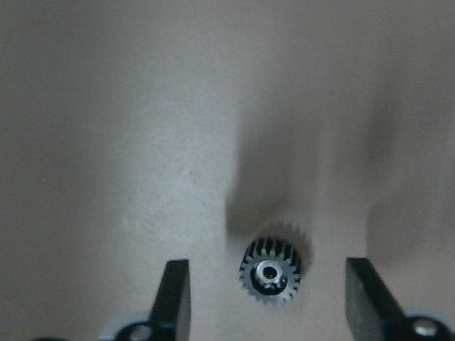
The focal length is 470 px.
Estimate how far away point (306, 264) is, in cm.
17.2
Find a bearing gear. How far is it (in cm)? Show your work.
Position in the image: (272, 264)
Opposite edges: (270, 237), (270, 302)
Size in the image = 302 - 237 = 65 px
True size: about 2.3 cm
Depth = focal length * true size / size in the image = 470 * 2.3 / 65 = 16.6 cm
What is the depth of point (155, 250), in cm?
18.3
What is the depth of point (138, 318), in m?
0.190
